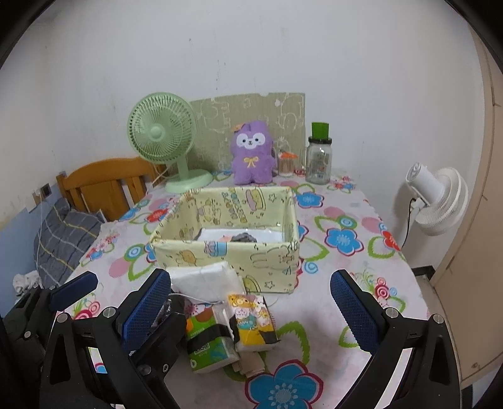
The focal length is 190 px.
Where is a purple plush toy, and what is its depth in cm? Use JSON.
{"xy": [254, 162], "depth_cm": 57.0}
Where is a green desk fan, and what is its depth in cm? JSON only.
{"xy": [161, 122], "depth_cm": 43.9}
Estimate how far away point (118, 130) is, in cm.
67.0
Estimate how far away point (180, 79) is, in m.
0.555
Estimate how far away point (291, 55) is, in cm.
47.7
